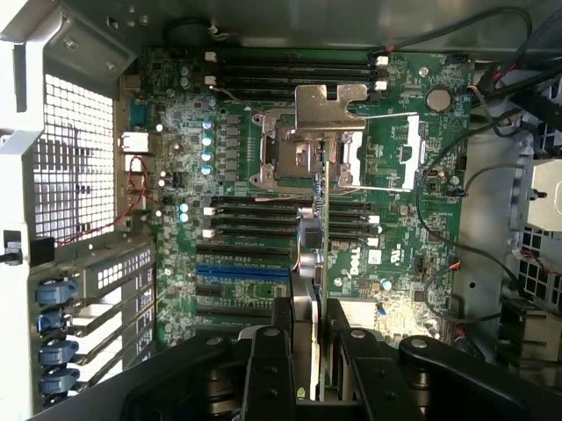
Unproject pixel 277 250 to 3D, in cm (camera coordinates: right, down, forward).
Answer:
(-0.3, 3.3, 32.2)

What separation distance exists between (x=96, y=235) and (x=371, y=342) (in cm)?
24.1

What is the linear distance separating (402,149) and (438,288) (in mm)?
133

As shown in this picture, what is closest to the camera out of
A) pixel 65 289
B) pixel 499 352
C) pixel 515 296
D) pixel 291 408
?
pixel 291 408

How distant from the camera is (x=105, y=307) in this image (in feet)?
0.84

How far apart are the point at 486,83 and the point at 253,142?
0.20 metres

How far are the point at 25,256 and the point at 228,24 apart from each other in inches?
8.57

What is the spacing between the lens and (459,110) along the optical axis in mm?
300

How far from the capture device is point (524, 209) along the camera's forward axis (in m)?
0.23

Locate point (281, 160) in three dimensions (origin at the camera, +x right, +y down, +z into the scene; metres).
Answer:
(0.001, -0.049, 0.315)

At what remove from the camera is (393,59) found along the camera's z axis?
30.0cm

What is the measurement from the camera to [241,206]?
0.32 meters

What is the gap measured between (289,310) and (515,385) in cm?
7.5

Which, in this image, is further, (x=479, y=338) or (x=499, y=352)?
(x=479, y=338)

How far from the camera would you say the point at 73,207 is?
238mm

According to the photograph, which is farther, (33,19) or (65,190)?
(65,190)

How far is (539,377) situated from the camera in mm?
252

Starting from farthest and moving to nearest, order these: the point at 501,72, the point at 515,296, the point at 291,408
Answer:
the point at 515,296 > the point at 501,72 > the point at 291,408

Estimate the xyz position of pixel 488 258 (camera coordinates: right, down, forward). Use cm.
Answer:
(19.7, 4.1, 32.4)

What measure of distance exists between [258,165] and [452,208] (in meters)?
0.18

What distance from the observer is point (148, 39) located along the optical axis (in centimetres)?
29.9

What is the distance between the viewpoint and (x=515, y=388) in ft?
0.27

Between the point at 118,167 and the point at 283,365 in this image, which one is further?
the point at 118,167
